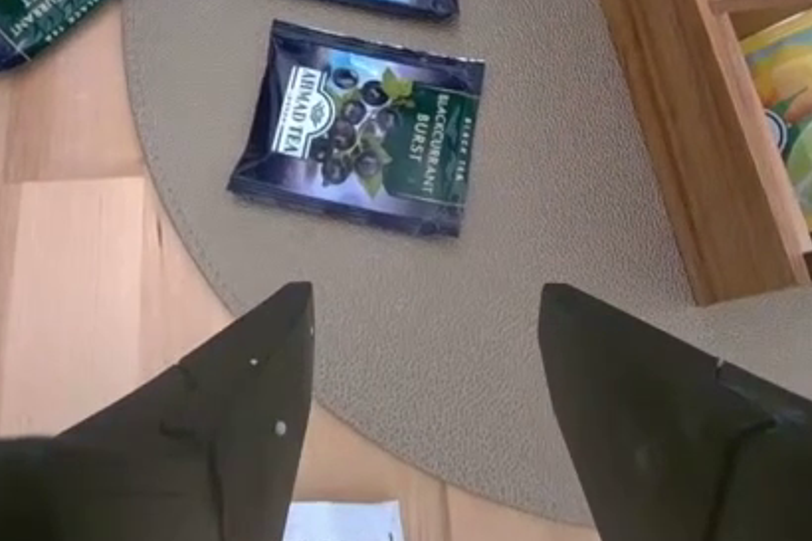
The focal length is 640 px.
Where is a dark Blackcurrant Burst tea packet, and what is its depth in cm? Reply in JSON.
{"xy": [361, 139], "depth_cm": 21.6}
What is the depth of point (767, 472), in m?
0.06
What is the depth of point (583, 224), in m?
0.22
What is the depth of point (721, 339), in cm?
21.0
